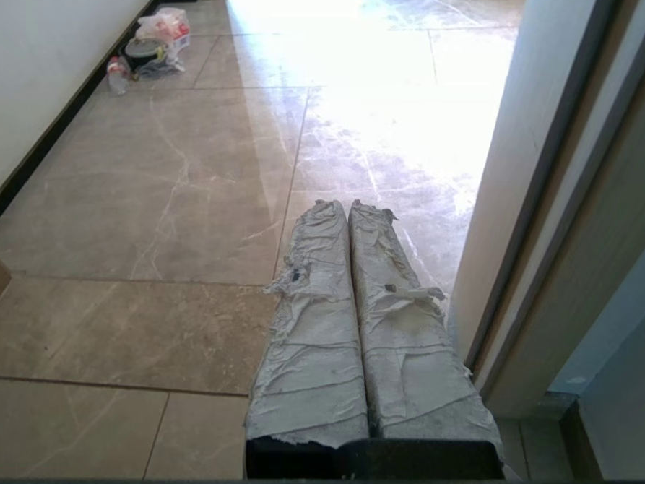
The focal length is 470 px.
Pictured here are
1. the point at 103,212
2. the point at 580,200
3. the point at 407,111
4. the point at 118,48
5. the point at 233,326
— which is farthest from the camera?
the point at 118,48

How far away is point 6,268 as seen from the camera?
104.6 cm

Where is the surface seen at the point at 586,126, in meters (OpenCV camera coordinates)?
(0.231, -0.101, 0.416)

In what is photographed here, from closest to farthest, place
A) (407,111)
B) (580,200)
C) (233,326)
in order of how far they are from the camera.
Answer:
(580,200), (233,326), (407,111)

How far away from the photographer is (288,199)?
116.5 centimetres

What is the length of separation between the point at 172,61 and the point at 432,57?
2.971ft

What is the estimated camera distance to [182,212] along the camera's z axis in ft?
3.770

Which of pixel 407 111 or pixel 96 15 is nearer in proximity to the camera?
pixel 407 111

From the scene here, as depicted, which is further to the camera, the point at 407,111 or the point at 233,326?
the point at 407,111

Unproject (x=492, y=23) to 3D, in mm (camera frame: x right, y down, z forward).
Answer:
(639, -824, 1778)

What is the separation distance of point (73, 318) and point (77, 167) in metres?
0.543

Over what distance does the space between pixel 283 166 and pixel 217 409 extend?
67.1 centimetres

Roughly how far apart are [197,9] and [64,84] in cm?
84.6

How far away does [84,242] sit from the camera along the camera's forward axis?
1.093m

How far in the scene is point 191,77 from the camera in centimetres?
161.0

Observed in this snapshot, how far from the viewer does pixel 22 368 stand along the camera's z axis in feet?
2.864

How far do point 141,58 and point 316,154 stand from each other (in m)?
0.784

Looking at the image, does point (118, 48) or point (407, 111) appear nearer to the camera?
point (407, 111)

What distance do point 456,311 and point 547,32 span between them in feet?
1.753

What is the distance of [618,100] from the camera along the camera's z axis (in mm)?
373

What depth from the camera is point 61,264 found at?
1.049m

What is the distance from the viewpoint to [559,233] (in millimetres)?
480

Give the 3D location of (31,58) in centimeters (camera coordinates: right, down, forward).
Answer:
(-82.9, -52.3, 128.5)
